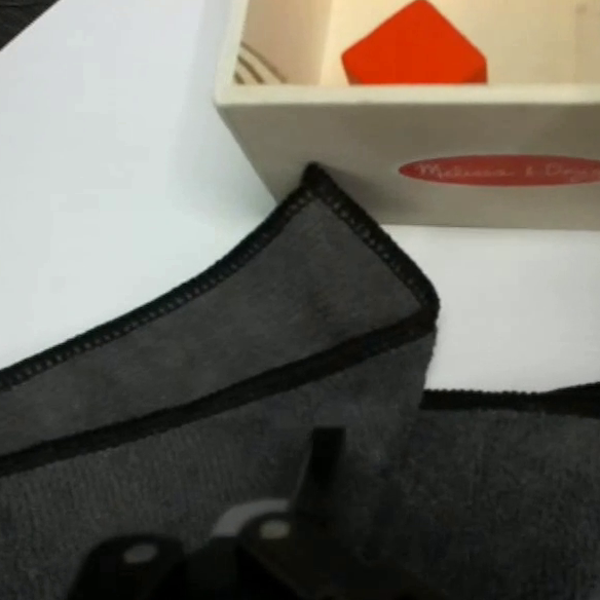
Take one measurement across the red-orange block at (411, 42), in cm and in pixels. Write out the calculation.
True size ≈ 3.1 cm
Edge pixels: (355, 43), (470, 41)
Size in the image = √((470 - 355)² + (43 - 41)²) = 115 px
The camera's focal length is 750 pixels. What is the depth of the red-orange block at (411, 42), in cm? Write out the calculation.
Distance = focal length · true size / size in the image = 750 · 3.1 / 115 = 20.2 cm
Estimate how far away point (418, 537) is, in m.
0.184
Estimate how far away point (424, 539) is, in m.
0.184
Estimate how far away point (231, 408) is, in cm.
20.5
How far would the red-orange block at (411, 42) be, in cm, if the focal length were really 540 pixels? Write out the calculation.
Distance = focal length · true size / size in the image = 540 · 3.1 / 115 = 14.6 cm
